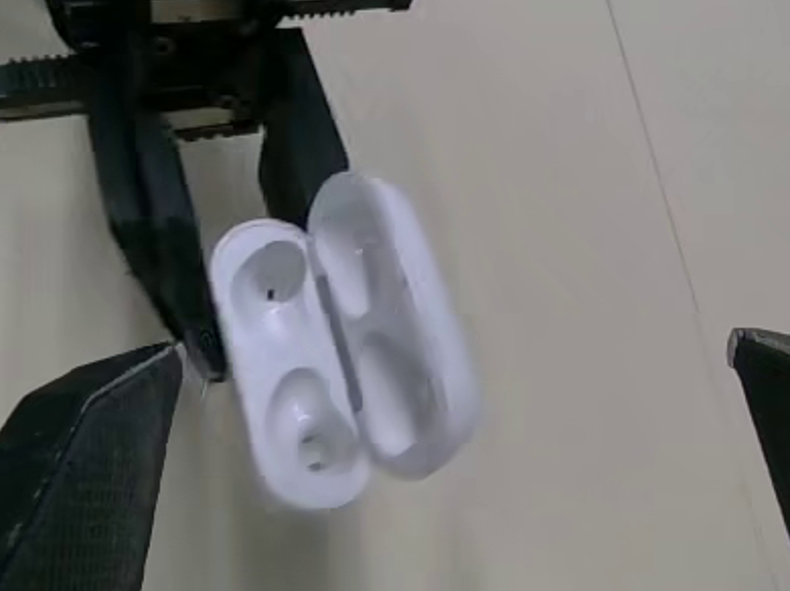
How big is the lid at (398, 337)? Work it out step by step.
Actual size ≈ 5.4 cm
Edge pixels: (353, 172), (436, 470)
Apparent size = √((436 − 353)² + (470 − 172)²) = 309 px
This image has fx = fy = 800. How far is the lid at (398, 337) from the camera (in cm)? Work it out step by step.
Depth = focal length × actual size / apparent size = 800 × 5.4 / 309 = 14.0 cm
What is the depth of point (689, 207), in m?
0.373
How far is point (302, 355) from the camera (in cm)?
13.9
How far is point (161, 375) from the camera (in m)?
0.094
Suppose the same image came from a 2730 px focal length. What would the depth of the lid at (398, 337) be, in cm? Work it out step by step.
Depth = focal length × actual size / apparent size = 2730 × 5.4 / 309 = 47.7 cm
